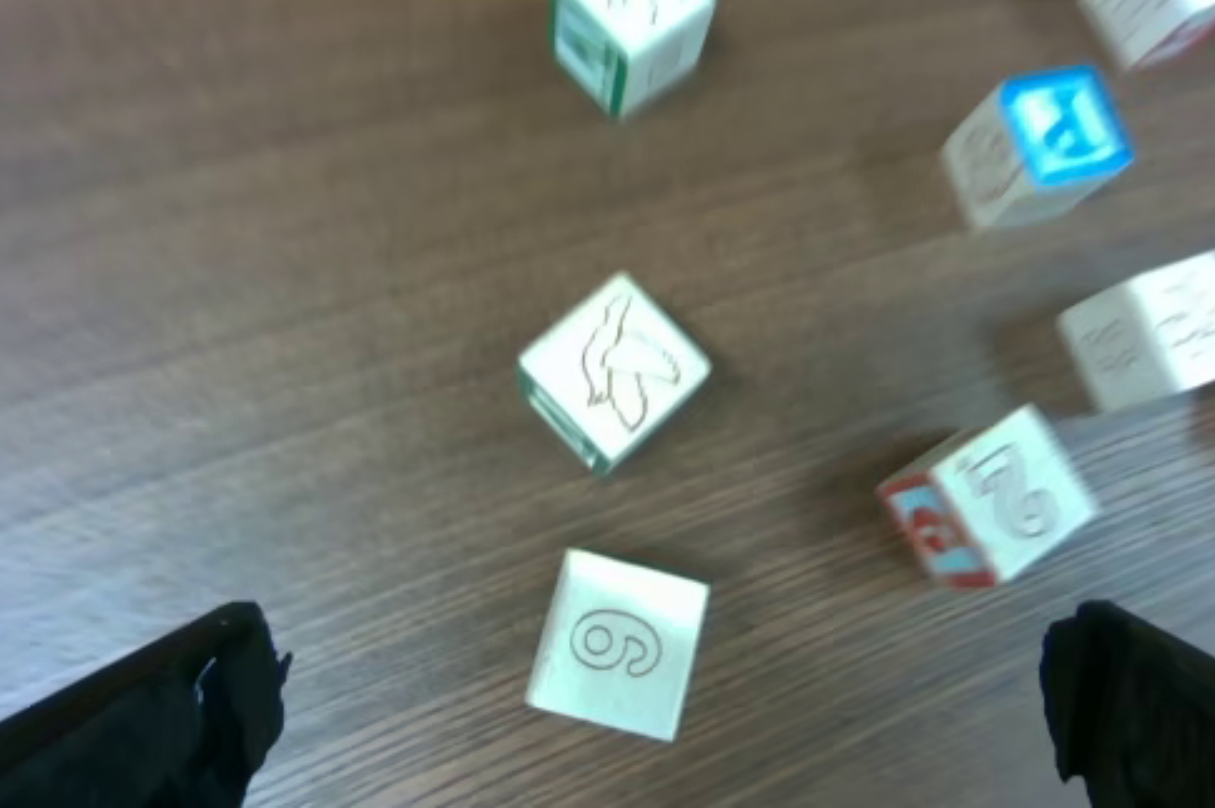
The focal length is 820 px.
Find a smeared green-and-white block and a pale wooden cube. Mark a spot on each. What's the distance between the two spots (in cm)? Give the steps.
Smeared green-and-white block: at (613, 367), depth ≈ 17.1 cm
Pale wooden cube: at (1166, 332), depth ≈ 19.7 cm
Gap across the image ≈ 13.2 cm
Depth gap = 19.7 - 17.1 = 2.6 cm
Distance = √(gap across the image² + depth gap²) = √(13.2² + 2.6²) = 13.5 cm
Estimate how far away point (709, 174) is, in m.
0.222
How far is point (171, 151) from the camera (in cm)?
20.0
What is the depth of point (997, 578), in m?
0.176
